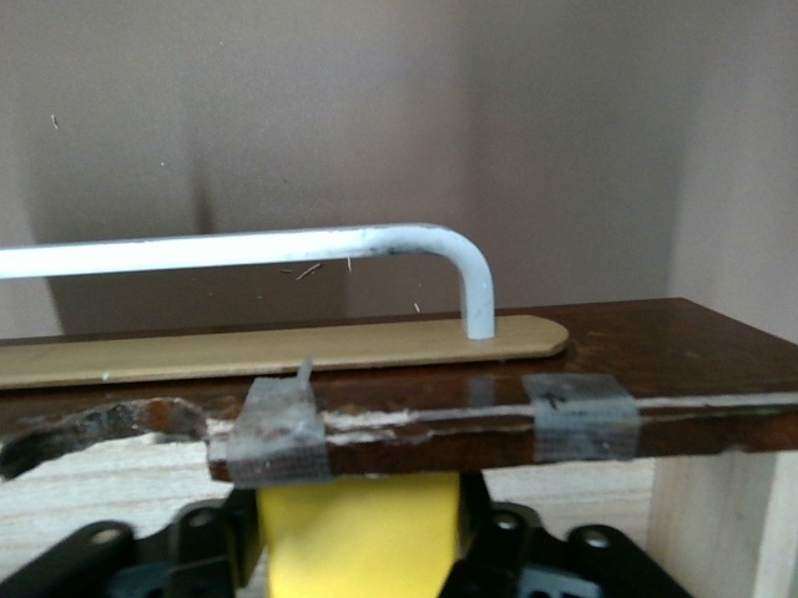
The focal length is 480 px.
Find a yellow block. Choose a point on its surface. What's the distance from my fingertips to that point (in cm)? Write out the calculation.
Where the fingertips would meet: pixel (370, 476), depth: about 16.4 cm
Yellow block: pixel (358, 540), depth: about 12.4 cm
Ahead = object depth - fingertip depth = 12.4 - 16.4 = -4.0 cm
Right of the fingertips: about 0.0 cm
Down from the fingertips: about 0.2 cm
Distance = sqrt(ahead^2 + right^2 + down^2) = sqrt((-4.0)^2 + 0.0^2 + 0.2^2) = 4.0 cm
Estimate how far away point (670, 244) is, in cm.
27.5
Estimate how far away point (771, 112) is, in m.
0.254
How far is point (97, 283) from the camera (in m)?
0.277
